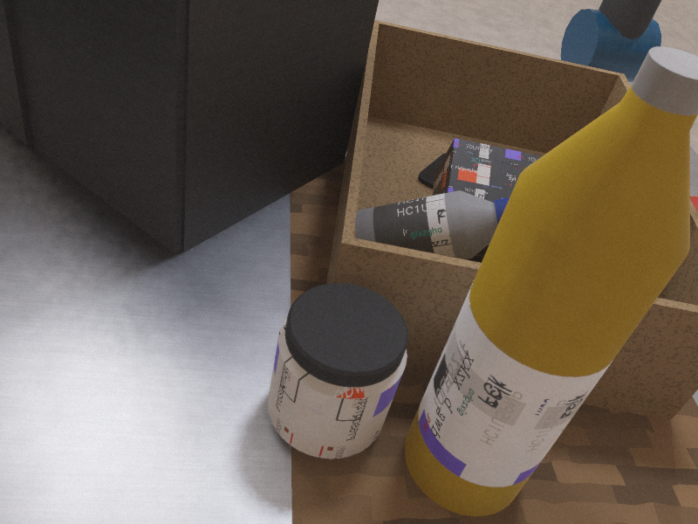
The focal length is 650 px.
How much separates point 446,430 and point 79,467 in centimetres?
23.6

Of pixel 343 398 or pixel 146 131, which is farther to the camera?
pixel 146 131

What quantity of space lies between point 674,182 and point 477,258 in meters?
0.316

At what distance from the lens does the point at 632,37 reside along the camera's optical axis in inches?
31.61

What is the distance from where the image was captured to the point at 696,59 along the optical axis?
0.918 ft

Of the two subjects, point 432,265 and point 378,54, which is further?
point 378,54

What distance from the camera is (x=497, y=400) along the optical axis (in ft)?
1.208

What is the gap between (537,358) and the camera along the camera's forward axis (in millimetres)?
339

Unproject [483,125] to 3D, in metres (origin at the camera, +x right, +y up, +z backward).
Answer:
(0.168, 0.170, -0.814)

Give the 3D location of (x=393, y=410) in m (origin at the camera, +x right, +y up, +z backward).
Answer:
(0.034, -0.113, -0.500)

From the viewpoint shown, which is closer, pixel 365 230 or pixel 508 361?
pixel 508 361

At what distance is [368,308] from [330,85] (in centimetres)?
27.7

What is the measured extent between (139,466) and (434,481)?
0.641 ft

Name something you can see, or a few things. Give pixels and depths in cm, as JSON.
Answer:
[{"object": "jar", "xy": [336, 369], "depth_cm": 39.6}, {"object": "bottle", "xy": [434, 224], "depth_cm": 51.1}]

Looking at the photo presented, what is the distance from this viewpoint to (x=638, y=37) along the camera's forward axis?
2.647 feet

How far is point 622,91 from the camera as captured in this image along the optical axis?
2.432 feet

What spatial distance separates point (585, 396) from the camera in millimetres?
371

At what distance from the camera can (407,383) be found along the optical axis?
0.521m
